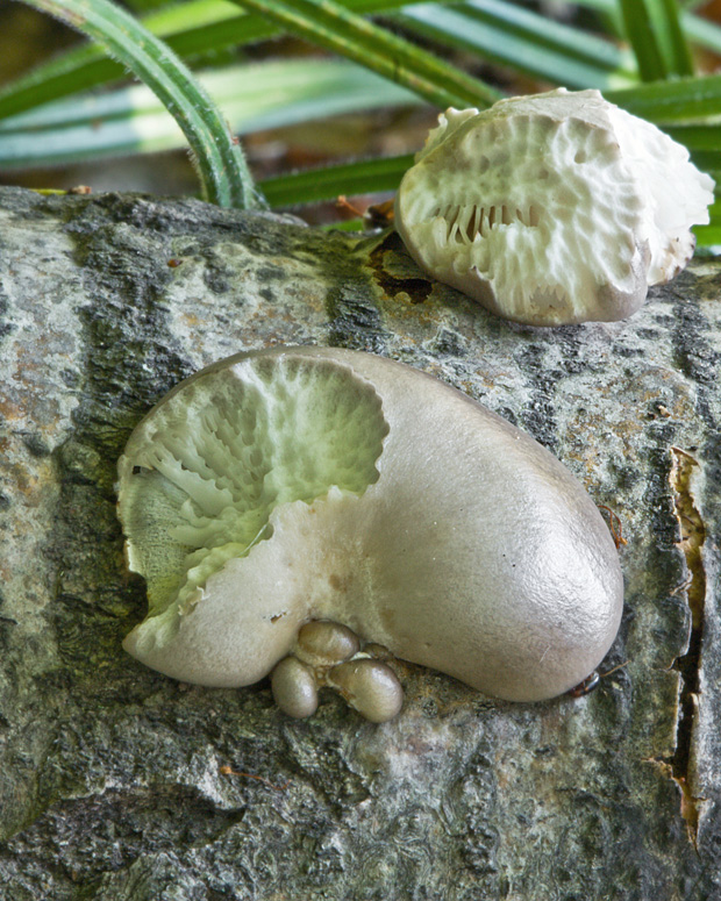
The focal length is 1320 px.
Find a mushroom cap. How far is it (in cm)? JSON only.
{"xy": [359, 526], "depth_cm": 18.6}
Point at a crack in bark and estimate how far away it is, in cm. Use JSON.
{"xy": [695, 636], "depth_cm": 19.5}
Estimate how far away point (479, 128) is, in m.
0.209
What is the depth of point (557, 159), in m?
0.206
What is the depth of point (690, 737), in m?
0.190
